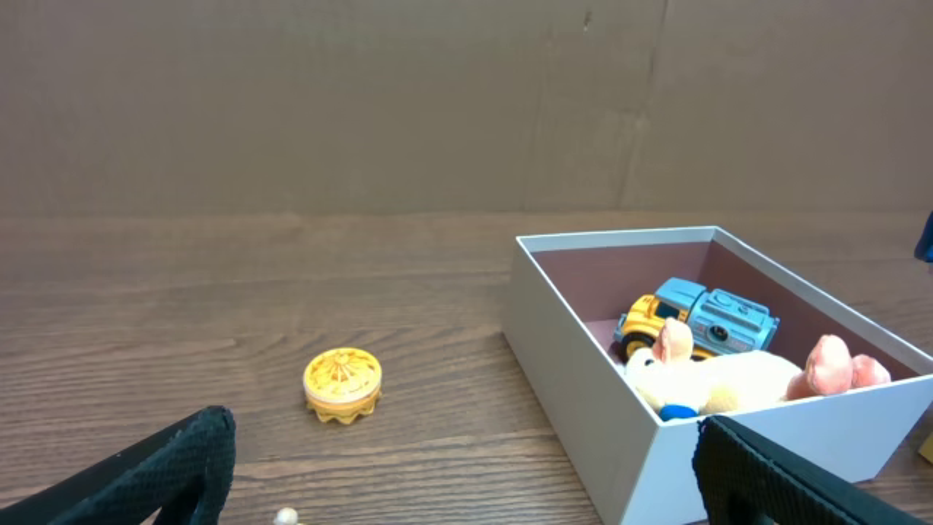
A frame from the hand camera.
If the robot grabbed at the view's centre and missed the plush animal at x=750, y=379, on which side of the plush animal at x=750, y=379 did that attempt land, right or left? Left
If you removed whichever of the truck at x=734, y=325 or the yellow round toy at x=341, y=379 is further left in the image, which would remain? The truck
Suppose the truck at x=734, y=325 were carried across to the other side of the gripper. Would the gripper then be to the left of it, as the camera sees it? No
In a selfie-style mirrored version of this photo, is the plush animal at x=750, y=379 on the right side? No
